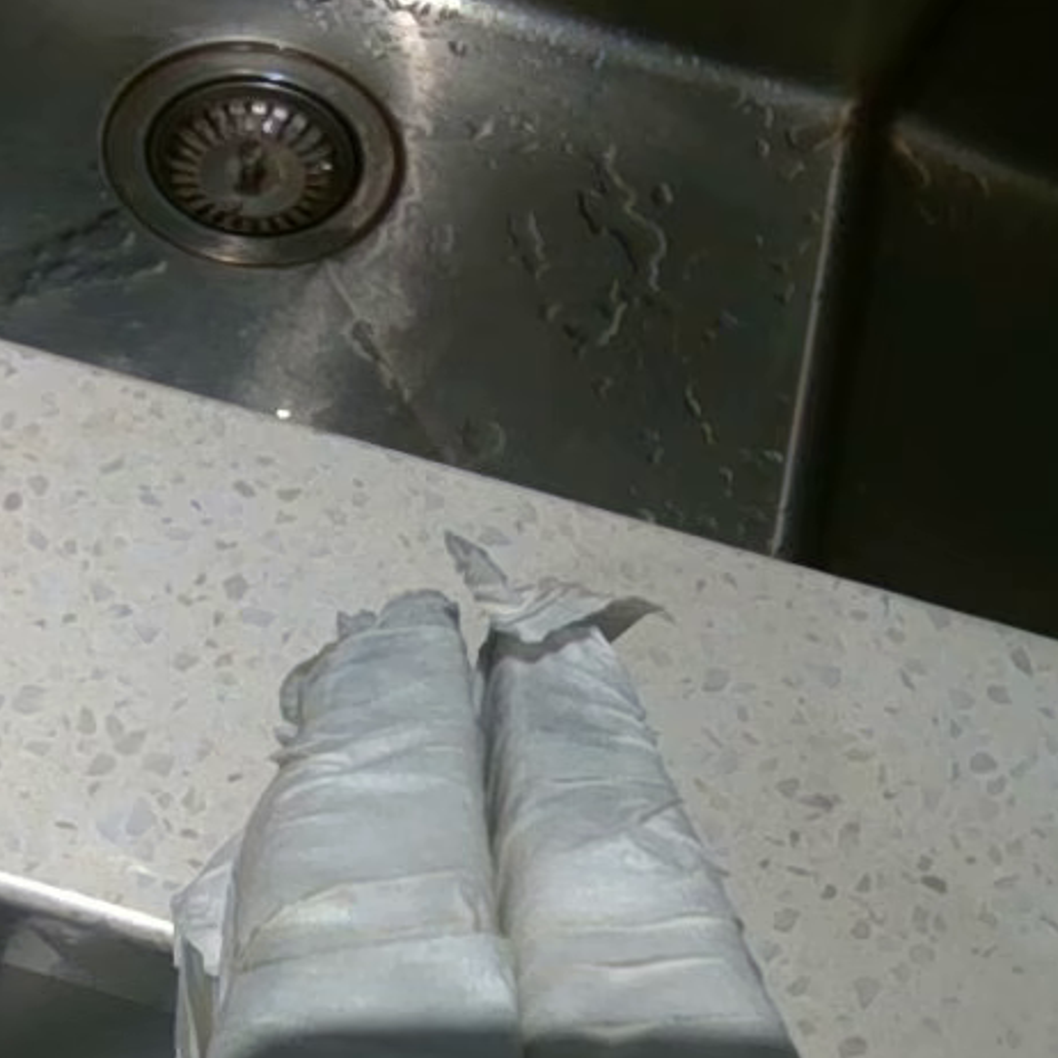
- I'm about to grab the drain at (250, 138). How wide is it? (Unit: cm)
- 11.7 cm.
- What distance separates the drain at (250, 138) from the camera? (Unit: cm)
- 59.1 cm.
